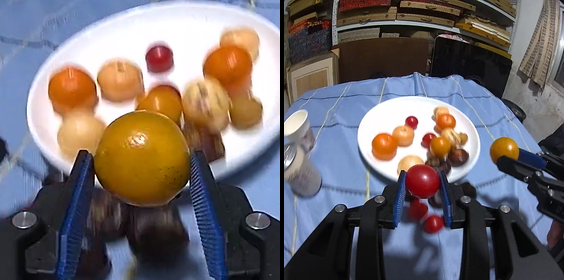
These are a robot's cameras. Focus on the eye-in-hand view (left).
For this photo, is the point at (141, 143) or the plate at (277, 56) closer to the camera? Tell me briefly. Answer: The point at (141, 143), I think.
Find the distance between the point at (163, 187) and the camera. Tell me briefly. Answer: Its depth is about 11 cm.
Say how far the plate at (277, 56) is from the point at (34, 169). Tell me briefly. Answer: Roughly 25 cm.
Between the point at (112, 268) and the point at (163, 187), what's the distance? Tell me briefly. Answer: About 13 cm.
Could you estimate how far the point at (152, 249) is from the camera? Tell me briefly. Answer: Estimated at 20 cm.
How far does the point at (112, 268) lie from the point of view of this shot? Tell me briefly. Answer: About 22 cm from the camera.
